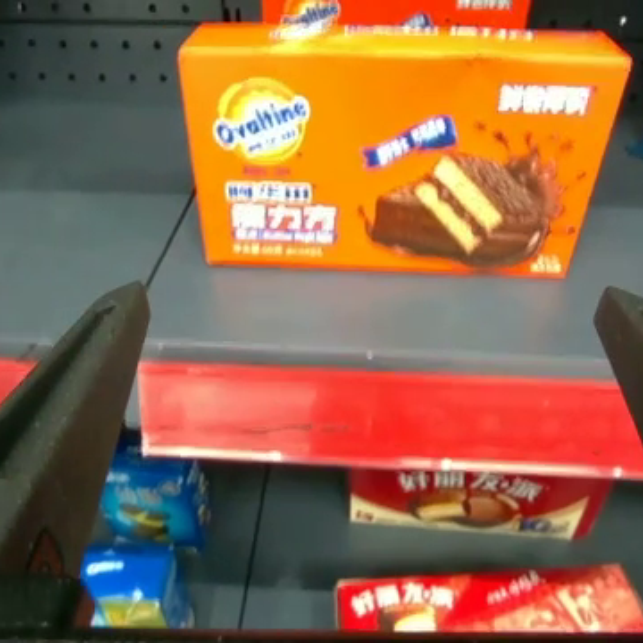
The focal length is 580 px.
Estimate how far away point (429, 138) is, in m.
0.292
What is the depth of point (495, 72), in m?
0.272
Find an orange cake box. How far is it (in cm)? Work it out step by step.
Pixel: (399, 143)
Opposite edges: (188, 139), (600, 155)
Size in pixels = √((600 − 188)² + (155 − 139)²) = 412 px
Real size ≈ 20.9 cm
Distance from the camera = focal length × real size / size in pixels = 580 × 20.9 / 412 = 29.4 cm
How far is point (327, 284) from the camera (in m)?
0.322
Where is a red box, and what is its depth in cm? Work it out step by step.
Pixel: (534, 506)
Opposite edges: (351, 496), (599, 509)
Size in pixels = √((599 − 351)² + (509 − 496)²) = 248 px
Real size ≈ 28.1 cm
Distance from the camera = focal length × real size / size in pixels = 580 × 28.1 / 248 = 65.7 cm
